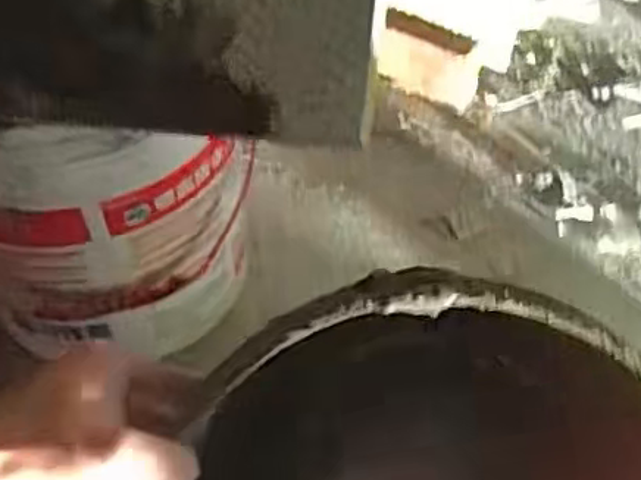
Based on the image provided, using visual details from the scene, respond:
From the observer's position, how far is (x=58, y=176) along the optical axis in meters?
0.672

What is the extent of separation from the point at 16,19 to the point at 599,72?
0.815 m

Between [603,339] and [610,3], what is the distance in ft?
3.178

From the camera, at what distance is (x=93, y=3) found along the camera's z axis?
647 millimetres

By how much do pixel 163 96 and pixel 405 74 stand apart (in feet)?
1.859

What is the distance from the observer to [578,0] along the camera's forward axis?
1.237 metres

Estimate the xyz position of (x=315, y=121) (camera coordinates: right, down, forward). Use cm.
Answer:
(-0.3, -8.4, 60.7)

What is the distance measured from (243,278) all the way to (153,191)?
239 millimetres

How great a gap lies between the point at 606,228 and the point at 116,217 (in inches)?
22.81

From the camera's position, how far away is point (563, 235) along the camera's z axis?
1.008m

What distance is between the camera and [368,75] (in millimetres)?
634

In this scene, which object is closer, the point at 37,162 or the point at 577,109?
the point at 37,162

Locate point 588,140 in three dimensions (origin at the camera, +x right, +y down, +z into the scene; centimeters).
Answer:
(35.8, -13.3, 111.9)

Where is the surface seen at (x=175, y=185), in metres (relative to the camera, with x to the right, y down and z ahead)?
(-0.118, -0.045, 0.724)

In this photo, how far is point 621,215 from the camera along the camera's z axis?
3.346ft

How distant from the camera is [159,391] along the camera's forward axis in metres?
0.435

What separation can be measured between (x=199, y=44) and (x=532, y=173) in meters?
0.558

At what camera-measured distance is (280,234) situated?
96.9 centimetres

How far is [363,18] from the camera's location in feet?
2.271
